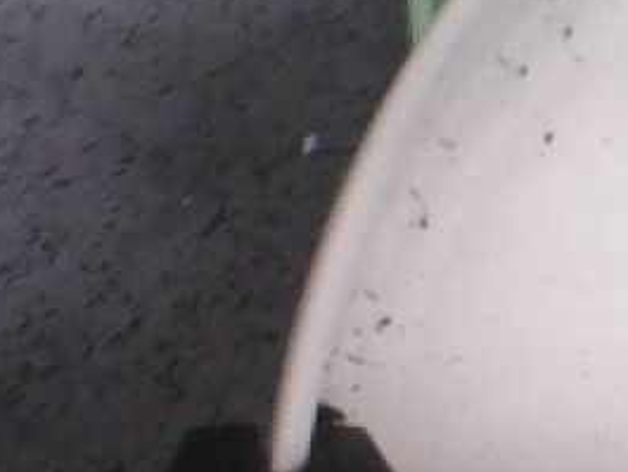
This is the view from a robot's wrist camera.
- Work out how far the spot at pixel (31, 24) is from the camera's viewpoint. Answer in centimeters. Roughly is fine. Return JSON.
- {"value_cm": 23}
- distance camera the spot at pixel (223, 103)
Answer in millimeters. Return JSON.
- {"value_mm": 235}
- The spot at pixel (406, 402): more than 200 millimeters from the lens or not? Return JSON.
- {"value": false}
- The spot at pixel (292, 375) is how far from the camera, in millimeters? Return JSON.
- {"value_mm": 118}
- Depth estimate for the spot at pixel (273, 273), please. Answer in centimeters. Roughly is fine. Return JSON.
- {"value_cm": 23}
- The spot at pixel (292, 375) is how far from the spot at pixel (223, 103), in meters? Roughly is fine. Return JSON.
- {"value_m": 0.13}
